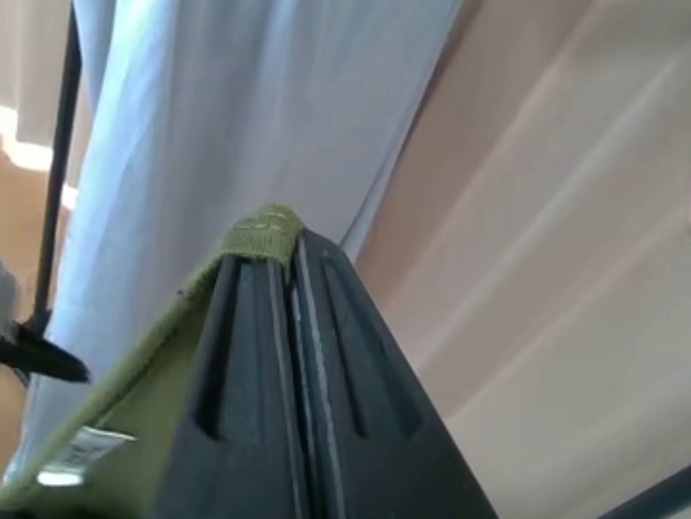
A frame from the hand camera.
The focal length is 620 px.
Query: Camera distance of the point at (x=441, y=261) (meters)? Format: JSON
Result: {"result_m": 0.809}
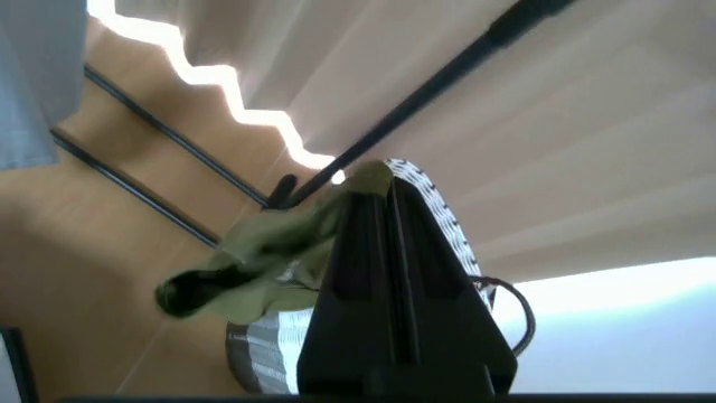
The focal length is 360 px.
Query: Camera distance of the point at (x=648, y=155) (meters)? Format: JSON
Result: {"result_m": 0.678}
